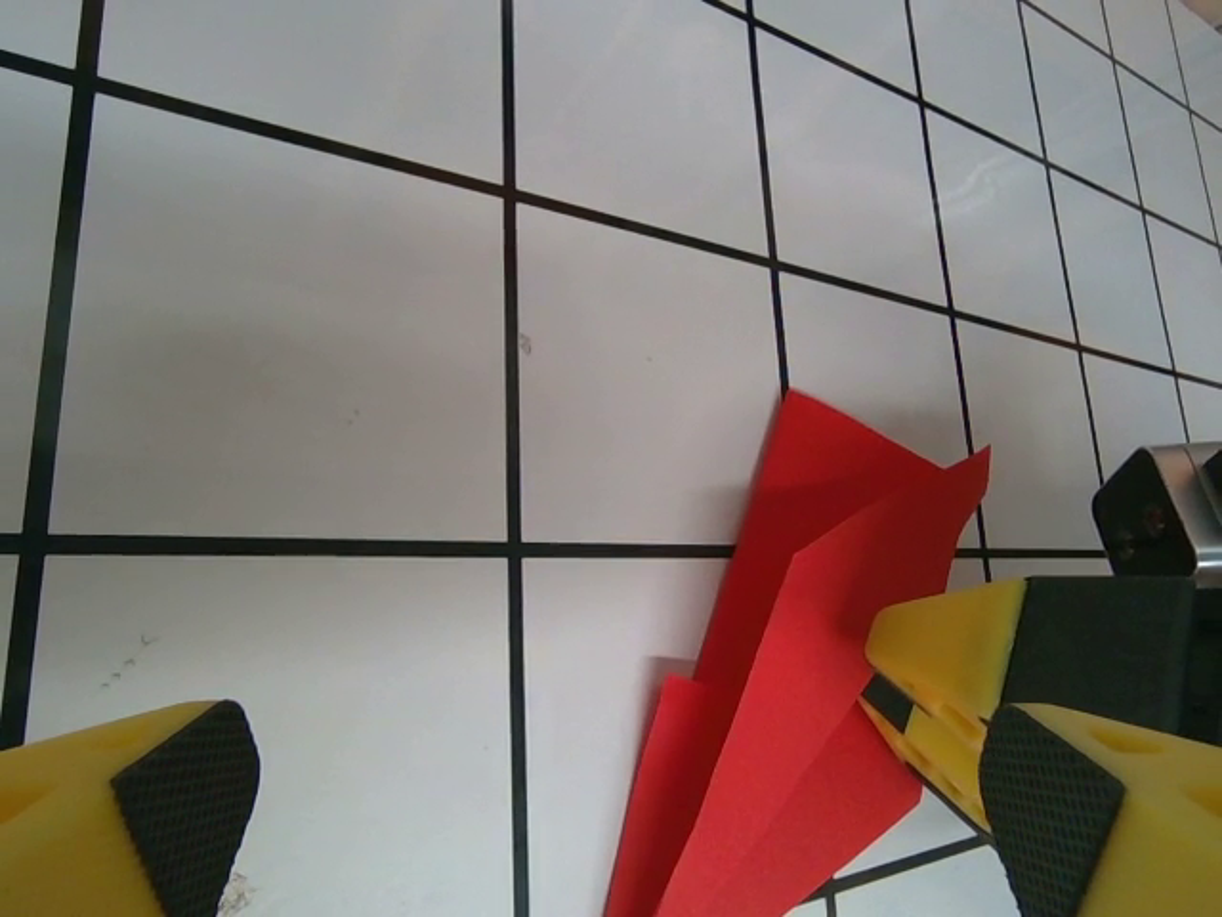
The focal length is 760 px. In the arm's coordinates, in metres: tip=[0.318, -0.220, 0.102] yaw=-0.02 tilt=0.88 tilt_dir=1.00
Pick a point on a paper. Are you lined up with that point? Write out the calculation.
Paper: pixel (766, 784)
Going straight down, the gripper lands at: (394, 702)
Error right in the picture ≈ 0.097 m
Error up in the picture ≈ -0.022 m
Picture right, in the arm's axes = (cos(yaw), sin(yaw)) = (cos(-0.02), sin(-0.02)) = (1.000, -0.020)
Picture up, in the arm's axes = (-sin(yaw), cos(yaw)) = (0.020, 1.000)
Move = error right * picture right + error up * picture up = 0.097 * (1.000, -0.020) + (-0.022) * (0.020, 1.000) = (0.097, -0.024) m
Goal = tip + move = (0.318, -0.220) + (0.097, -0.024) = (0.415, -0.244) m
Distance to move = sqrt(0.097^2 + (-0.024)^2) = 0.100 m
Lined up (within 0.02 m)? 0.100 >= 0.02, so no
